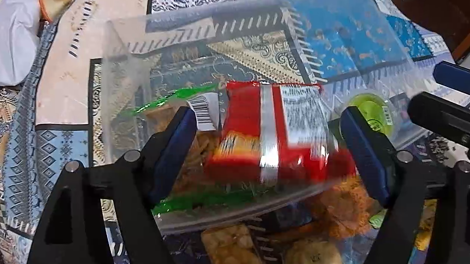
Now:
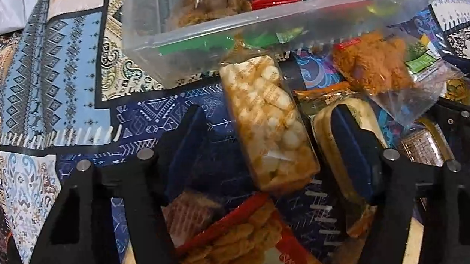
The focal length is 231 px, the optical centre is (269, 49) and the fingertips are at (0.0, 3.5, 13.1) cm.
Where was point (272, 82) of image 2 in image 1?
[246, 249]
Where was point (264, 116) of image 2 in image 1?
out of view
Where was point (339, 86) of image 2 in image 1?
[309, 228]
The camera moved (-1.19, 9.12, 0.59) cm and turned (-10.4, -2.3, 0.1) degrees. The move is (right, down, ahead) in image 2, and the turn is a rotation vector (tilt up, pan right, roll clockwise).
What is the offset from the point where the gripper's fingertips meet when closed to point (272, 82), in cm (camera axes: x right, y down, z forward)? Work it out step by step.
In image 1: (246, 249)
Lens distortion: too large to triangulate
Depth by eye ≈ 12.1 cm
Right of the camera = (x − centre x) × depth ÷ focal length = (272 − 269) × 12.1 ÷ 231 = 0.2 cm
Down from the camera = (y − centre y) × depth ÷ focal length = (82 − 49) × 12.1 ÷ 231 = 1.7 cm
Offset = (right, down, depth) − fingertips = (0.2, 1.7, 12.1) − (0.0, 3.5, 13.1) = (0.2, -1.8, -1.0) cm
Would the fingertips close on that exact spot? no
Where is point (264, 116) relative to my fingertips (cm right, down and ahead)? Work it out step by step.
In image 1: out of view, so can't triangulate
Depth by eye ≈ 11.1 cm
Right of the camera = (x − centre x) × depth ÷ focal length = (264 − 269) × 11.1 ÷ 231 = -0.2 cm
Down from the camera = (y − centre y) × depth ÷ focal length = (116 − 49) × 11.1 ÷ 231 = 3.2 cm
Offset = (right, down, depth) − fingertips = (-0.2, 3.2, 11.1) − (0.0, 3.5, 13.1) = (-0.2, -0.3, -2.0) cm
Would the fingertips close on that exact spot? yes
